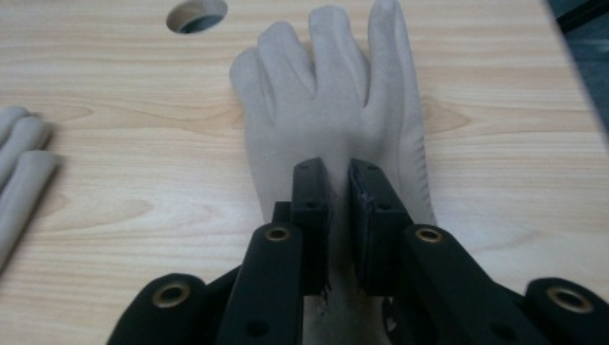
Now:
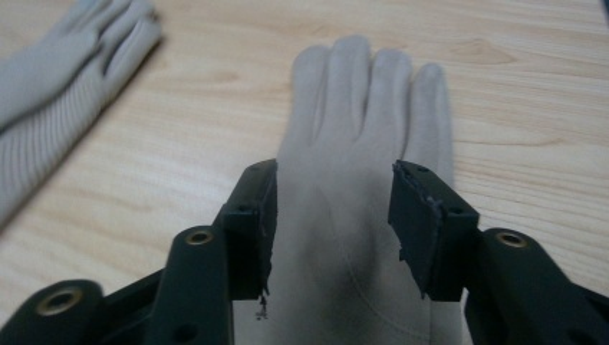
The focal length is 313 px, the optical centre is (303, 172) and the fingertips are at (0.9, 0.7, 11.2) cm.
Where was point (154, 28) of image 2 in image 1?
[45, 156]
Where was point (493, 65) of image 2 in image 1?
[447, 132]
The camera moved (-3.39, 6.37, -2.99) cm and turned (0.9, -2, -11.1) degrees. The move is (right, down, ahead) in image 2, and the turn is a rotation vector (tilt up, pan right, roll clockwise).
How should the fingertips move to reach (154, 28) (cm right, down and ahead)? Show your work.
In image 1: (45, 156)
Lens distortion: small
Without the rotation = (45, 156) rotated by (-0.9, 2, 11.1) degrees = (70, 114)
Parallax in y = 114 - 28 = 86 px
Pixels from centre = 114 - 172 = -58 px
Depth = (focal length × move down - pixels from centre × move ahead) / parallax = (313 × 6.37 - (-58) × (-2.99)) / 86 = (1993.81 - 173.42) / 86 = 1820.39 / 86 = 21.2 cm
Right of the camera = (x - centre x) × depth / focal length = (154 - 303) × 21.2 / 313 = -10.1 cm
Down from the camera = (y - centre y) × depth / focal length = (28 - 172) × 21.2 / 313 = -9.8 cm
Offset = (right, down, depth) - fingertips = (-10.1, -9.8, 21.2) - (0.9, 0.7, 11.2) = (-11.0, -10.5, 10.0) cm
Between the fingers? no
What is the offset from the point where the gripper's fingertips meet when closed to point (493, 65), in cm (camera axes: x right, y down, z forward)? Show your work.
In image 1: (447, 132)
Lens distortion: small
Without the rotation = (447, 132) rotated by (-0.9, 2, 11.1) degrees = (465, 166)
Parallax in y = 166 - 65 = 101 px
Pixels from centre = 166 - 172 = -6 px
Depth = (focal length × move down - pixels from centre × move ahead) / parallax = (313 × 6.37 - (-6) × (-2.99)) / 101 = (1993.81 - 17.94) / 101 = 1975.87 / 101 = 19.6 cm
Right of the camera = (x - centre x) × depth / focal length = (493 - 303) × 19.6 / 313 = 11.9 cm
Down from the camera = (y - centre y) × depth / focal length = (65 - 172) × 19.6 / 313 = -6.7 cm
Offset = (right, down, depth) - fingertips = (11.9, -6.7, 19.6) - (0.9, 0.7, 11.2) = (11.0, -7.4, 8.4) cm
Between the fingers? no
